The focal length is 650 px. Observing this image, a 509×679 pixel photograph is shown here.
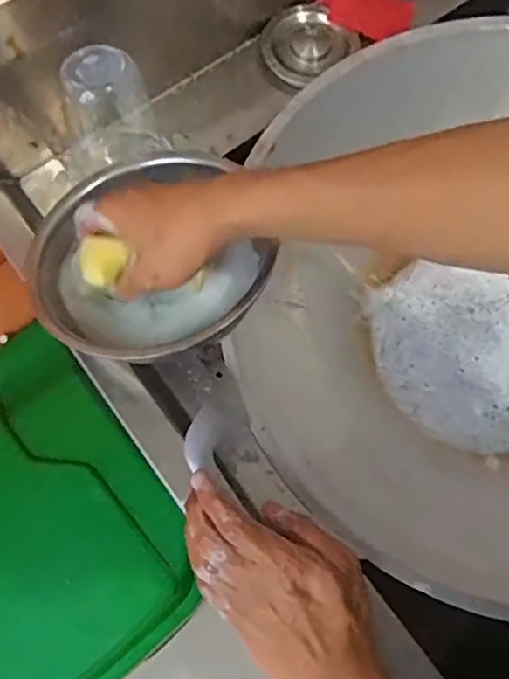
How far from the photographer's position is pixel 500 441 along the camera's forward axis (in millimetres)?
614

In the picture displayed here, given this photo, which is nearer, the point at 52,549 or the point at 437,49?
the point at 437,49

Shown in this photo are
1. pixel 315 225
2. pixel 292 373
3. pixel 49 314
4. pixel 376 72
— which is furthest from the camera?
pixel 376 72

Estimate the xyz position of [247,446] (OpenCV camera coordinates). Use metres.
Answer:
(-0.005, 0.080, 0.482)

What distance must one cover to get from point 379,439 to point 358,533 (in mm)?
121

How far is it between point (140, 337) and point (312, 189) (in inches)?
7.65

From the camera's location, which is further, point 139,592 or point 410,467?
point 139,592

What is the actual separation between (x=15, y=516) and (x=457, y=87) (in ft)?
2.031

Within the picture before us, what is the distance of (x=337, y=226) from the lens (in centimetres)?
35.8

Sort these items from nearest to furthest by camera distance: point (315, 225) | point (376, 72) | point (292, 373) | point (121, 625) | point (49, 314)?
point (315, 225) < point (49, 314) < point (292, 373) < point (376, 72) < point (121, 625)

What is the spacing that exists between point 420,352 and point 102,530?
0.385 meters

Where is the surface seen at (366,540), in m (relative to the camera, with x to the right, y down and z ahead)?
(0.081, 0.147, 0.469)

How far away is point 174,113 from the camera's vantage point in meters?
0.585

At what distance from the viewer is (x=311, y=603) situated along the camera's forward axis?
1.260ft

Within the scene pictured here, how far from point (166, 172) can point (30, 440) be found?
1.182ft

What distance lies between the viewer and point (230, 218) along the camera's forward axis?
386 mm

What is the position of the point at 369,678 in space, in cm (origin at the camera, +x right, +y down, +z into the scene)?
(6.7, 19.7, 37.0)

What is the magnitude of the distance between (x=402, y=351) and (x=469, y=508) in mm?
168

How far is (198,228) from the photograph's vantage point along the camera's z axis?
0.397m

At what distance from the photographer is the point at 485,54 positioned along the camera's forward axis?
60.6cm

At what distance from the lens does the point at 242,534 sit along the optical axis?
1.287 ft

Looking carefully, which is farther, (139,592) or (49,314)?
(139,592)

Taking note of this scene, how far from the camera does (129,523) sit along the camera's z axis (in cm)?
69.8
